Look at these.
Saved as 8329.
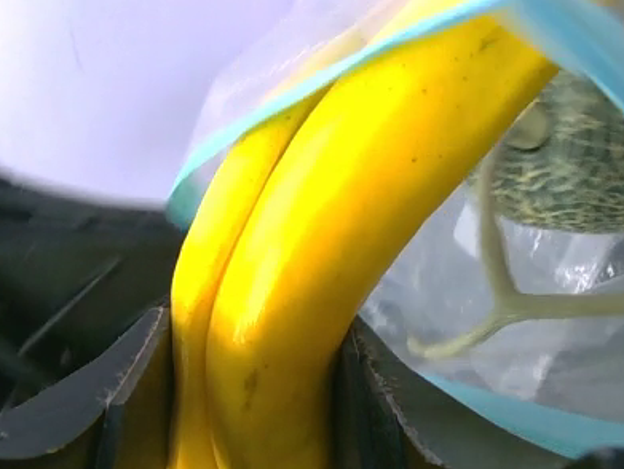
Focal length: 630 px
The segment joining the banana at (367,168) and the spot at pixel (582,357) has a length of 10.3 in.
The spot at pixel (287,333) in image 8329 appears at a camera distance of 4.3 in.
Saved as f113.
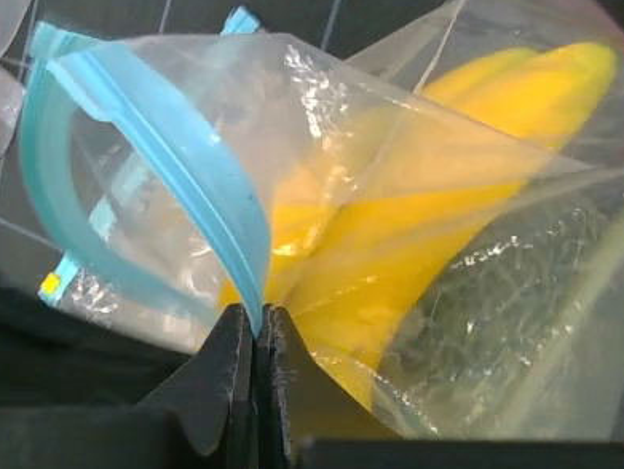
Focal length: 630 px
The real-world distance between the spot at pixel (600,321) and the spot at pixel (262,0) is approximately 9.4 in.
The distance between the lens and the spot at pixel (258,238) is 5.4 in.
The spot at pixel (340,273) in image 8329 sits 4.2 in from the camera.
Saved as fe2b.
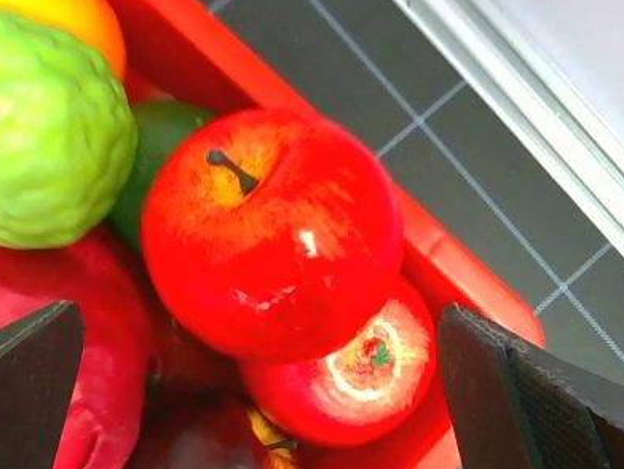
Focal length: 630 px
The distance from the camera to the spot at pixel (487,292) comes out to 9.0 in.
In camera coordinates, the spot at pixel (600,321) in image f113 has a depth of 11.4 in.
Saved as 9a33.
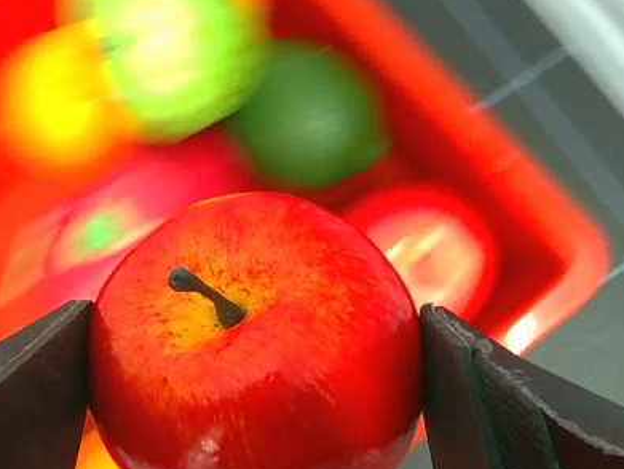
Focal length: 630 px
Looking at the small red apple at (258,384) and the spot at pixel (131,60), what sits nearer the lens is the small red apple at (258,384).
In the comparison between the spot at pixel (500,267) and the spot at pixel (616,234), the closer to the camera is the spot at pixel (500,267).
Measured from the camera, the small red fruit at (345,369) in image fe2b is 8.8 in away.
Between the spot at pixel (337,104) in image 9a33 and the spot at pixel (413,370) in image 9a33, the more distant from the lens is the spot at pixel (337,104) in image 9a33.
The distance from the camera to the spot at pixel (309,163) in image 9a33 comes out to 11.3 in.
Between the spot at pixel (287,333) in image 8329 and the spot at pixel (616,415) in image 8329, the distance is 10.0 in.
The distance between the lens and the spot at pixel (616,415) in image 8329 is 11.9 in.
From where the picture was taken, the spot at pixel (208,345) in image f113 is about 4.4 in away.
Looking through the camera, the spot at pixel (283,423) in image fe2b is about 9.0 in away.
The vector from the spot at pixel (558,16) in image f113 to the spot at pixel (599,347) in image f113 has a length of 6.0 in.
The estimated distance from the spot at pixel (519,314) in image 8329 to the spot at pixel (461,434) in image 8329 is 11.2 in.
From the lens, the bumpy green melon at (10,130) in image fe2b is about 6.6 in away.
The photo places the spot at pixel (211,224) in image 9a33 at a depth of 5.3 in.
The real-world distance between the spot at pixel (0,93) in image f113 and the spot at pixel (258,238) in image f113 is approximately 13.9 in.
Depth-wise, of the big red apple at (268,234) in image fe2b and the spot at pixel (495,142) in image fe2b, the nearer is the big red apple at (268,234) in image fe2b.
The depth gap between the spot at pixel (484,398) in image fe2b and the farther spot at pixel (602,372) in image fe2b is 7.6 in.
